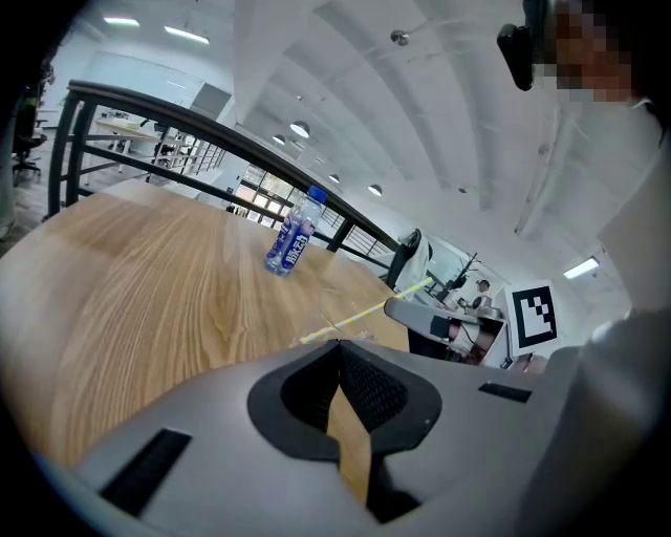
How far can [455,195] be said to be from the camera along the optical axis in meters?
3.902

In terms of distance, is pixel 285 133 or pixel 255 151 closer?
pixel 255 151

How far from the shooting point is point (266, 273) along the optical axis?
33.2 cm

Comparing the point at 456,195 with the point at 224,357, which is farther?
the point at 456,195

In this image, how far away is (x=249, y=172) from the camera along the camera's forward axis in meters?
5.029

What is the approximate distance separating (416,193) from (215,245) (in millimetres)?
5882

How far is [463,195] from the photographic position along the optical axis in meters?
3.721

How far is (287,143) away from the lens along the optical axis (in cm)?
492.7

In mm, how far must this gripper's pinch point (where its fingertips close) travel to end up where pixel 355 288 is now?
466

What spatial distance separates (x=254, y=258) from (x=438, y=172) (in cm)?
522.7

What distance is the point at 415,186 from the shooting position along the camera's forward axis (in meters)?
4.763

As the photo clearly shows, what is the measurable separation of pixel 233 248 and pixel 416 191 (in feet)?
19.288

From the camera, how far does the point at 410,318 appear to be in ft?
0.538

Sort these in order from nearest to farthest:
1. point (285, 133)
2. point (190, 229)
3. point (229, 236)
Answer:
point (190, 229) → point (229, 236) → point (285, 133)

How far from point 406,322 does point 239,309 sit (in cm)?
23.0

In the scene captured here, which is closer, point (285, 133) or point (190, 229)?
point (190, 229)

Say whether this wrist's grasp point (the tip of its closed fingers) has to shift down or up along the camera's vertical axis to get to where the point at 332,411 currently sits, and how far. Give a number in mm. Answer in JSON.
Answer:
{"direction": "down", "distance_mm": 129}

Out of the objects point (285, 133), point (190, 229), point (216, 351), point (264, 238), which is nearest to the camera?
point (216, 351)

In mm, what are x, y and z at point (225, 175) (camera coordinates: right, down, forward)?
(-4076, -3333, 4690)

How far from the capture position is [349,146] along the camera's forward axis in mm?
4752

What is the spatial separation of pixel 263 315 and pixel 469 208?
556.0cm

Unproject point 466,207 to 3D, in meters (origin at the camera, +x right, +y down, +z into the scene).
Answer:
(3.810, -1.727, 3.739)

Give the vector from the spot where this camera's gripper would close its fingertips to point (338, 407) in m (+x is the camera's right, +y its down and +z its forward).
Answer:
(-0.006, 0.131, 0.055)

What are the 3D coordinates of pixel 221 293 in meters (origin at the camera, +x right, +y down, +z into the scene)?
(-0.179, 0.043, 0.215)

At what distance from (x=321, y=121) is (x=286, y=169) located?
5232 millimetres

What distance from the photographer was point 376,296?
635 mm

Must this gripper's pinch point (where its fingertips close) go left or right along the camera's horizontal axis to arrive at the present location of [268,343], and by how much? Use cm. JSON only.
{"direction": "left", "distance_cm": 10.1}
